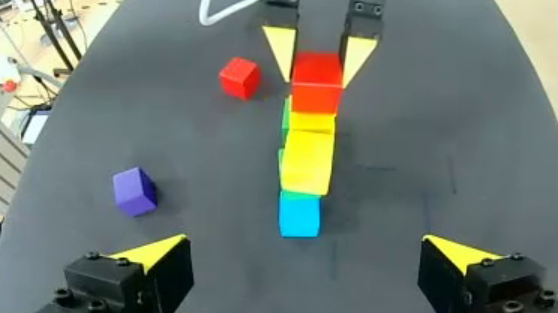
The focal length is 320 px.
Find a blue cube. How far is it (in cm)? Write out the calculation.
Pixel: (299, 211)
Endpoints: (279, 214), (320, 214)
Apparent size = 320 − 279 = 41 px
Real size ≈ 3.1 cm
Distance = focal length × real size ÷ apparent size = 320 × 3.1 ÷ 41 = 24.2 cm
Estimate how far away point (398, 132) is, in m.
0.32
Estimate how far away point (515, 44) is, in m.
0.42
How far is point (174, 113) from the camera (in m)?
0.32
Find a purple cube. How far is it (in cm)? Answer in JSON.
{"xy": [135, 196], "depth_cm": 23.2}
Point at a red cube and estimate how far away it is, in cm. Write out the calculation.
Pixel: (242, 74)
Endpoints: (222, 69), (257, 86)
Apparent size = √((257 − 222)² + (86 − 69)²) = 39 px
Real size ≈ 4.2 cm
Distance = focal length × real size ÷ apparent size = 320 × 4.2 ÷ 39 = 34.5 cm
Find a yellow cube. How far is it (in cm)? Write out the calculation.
Pixel: (309, 149)
Endpoints: (302, 191), (311, 132)
Apparent size = √((311 − 302)² + (191 − 132)²) = 60 px
Real size ≈ 3.8 cm
Distance = focal length × real size ÷ apparent size = 320 × 3.8 ÷ 60 = 20.3 cm
